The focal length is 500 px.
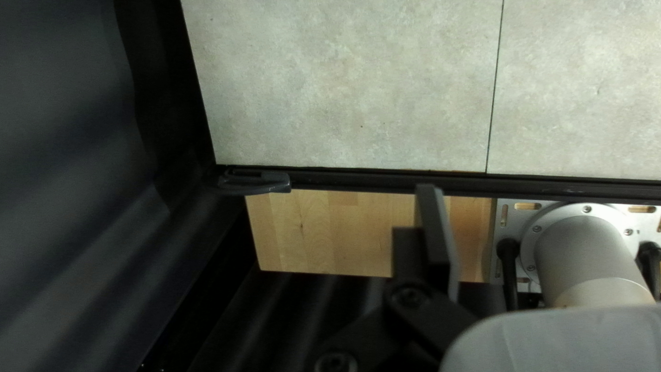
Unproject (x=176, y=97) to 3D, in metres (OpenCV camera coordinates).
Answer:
(-0.230, -0.133, 0.776)

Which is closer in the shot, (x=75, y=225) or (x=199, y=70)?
(x=199, y=70)

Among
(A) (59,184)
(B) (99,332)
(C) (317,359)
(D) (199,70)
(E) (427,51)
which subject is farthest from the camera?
(B) (99,332)

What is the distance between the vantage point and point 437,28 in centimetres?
46.1

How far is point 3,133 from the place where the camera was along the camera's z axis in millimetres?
489

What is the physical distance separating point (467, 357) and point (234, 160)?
0.521 metres

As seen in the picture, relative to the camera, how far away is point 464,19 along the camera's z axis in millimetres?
452

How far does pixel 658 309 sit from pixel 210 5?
1.603 ft

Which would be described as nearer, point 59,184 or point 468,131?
point 468,131

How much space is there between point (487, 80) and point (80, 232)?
498 mm

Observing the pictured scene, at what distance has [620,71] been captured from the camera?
44.5 cm

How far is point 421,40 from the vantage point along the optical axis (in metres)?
0.468

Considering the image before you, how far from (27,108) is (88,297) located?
26.0 cm

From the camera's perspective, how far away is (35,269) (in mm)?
558

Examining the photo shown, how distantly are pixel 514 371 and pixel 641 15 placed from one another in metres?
0.461

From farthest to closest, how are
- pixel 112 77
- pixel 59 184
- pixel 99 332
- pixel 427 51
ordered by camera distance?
pixel 99 332, pixel 112 77, pixel 59 184, pixel 427 51

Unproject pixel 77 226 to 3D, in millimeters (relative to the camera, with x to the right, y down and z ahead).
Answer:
(-299, 49, 611)

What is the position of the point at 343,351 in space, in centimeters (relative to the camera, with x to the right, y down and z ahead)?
(0.3, 3.3, 9.7)

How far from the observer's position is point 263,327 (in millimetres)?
867

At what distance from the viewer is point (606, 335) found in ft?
0.236

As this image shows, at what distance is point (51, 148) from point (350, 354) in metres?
0.546

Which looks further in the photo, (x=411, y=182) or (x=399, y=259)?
(x=411, y=182)

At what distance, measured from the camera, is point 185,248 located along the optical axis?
900 mm
